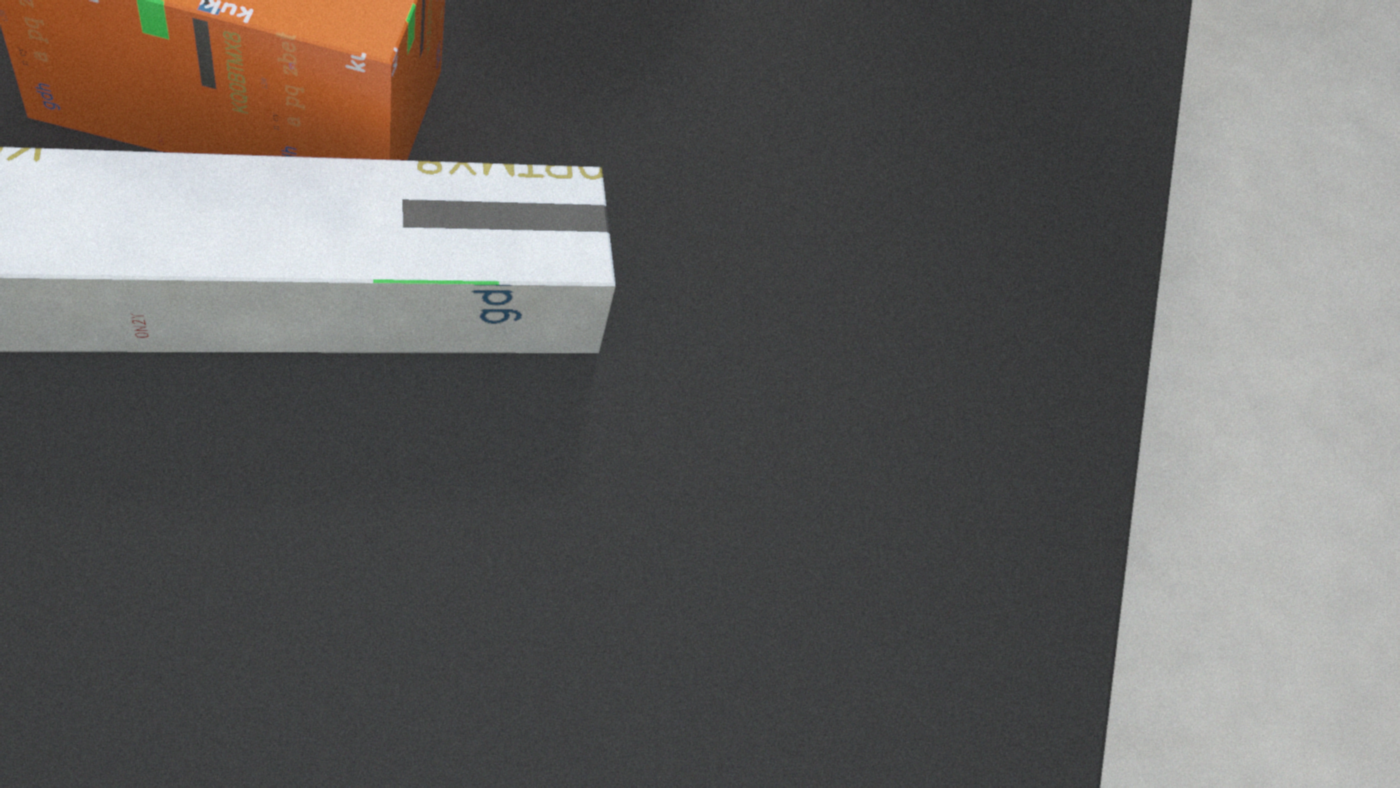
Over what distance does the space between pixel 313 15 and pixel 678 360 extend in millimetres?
154

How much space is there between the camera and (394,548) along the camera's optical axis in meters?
0.406

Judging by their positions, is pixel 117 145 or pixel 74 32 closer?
pixel 74 32

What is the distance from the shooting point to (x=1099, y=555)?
0.452 m

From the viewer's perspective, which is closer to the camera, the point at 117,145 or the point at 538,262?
the point at 538,262

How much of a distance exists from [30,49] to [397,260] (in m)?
0.137

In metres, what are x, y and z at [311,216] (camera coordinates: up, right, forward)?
(0.052, -0.115, 0.414)

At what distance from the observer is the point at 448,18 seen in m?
0.520

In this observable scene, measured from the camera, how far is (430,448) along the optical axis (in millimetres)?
425

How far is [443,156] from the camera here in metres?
0.485

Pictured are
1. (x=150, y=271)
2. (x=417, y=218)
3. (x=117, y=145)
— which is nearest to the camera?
(x=150, y=271)

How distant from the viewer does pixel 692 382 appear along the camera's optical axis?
0.456m

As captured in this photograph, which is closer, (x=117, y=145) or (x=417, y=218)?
(x=417, y=218)

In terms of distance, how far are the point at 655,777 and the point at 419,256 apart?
0.541ft

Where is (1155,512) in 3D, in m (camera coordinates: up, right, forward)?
(-0.104, 0.399, 1.226)

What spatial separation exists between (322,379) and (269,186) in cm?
6.0

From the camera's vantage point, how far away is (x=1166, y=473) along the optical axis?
1.251 m

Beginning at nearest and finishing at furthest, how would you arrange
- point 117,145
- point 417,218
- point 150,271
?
point 150,271
point 417,218
point 117,145

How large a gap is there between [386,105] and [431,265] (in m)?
0.054

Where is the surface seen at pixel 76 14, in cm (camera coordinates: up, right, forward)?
(11.3, -18.5, 41.6)

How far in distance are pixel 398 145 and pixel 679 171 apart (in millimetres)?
102

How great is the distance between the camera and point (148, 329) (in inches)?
16.25

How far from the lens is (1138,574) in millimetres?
1188
